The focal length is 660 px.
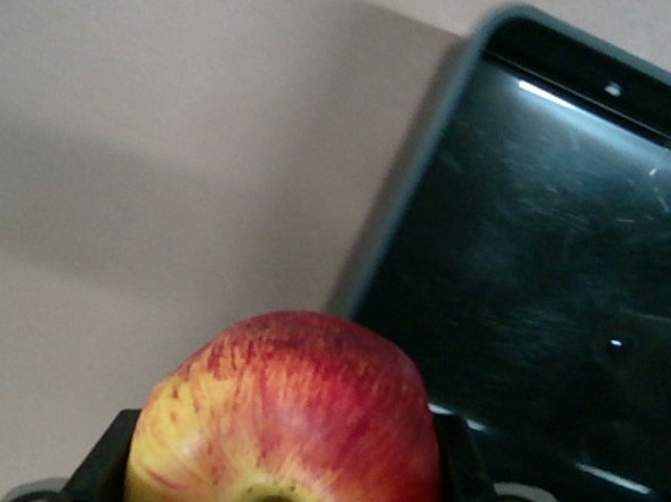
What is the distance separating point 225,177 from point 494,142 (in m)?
0.135

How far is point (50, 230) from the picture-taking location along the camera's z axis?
0.340 meters

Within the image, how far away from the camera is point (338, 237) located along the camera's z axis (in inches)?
13.39

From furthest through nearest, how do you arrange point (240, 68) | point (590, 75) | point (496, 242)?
point (496, 242) → point (240, 68) → point (590, 75)

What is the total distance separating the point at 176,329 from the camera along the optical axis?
1.171 feet

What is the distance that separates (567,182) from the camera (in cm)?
32.8

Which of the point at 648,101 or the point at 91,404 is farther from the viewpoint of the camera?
the point at 91,404

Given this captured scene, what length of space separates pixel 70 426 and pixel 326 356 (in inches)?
11.36

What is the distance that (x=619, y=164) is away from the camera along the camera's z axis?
0.325 metres

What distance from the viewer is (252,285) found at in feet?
1.144

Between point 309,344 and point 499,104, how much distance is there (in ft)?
0.700

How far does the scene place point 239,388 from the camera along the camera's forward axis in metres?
0.134

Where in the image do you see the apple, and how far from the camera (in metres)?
(286,470), 0.129 metres

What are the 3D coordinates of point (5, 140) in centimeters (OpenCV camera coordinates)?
(-16.5, -5.5, 32.5)

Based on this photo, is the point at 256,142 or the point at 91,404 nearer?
the point at 256,142

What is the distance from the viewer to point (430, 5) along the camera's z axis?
304mm

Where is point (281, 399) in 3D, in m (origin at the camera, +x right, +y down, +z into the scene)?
(-0.011, 0.029, 0.132)

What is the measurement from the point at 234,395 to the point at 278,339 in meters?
0.017
